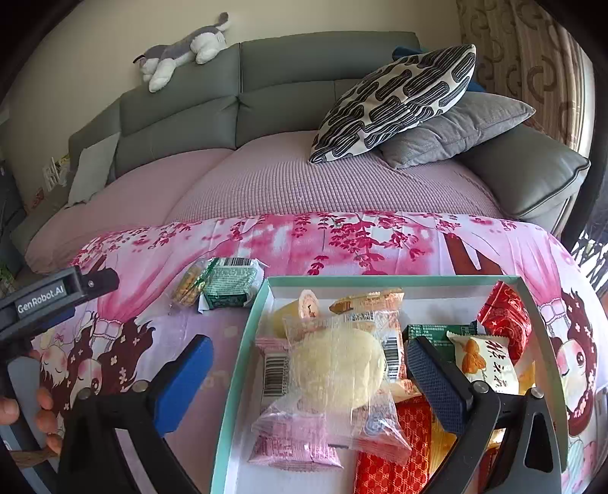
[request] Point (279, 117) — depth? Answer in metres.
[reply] About 0.739 metres
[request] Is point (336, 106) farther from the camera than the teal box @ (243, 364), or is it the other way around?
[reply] Point (336, 106)
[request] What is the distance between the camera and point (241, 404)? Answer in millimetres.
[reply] About 157 millimetres
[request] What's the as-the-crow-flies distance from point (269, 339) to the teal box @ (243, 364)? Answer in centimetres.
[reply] About 3.1 centimetres
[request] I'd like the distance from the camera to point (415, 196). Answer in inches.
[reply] About 14.2 inches
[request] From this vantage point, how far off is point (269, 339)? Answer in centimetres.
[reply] About 18.4 centimetres
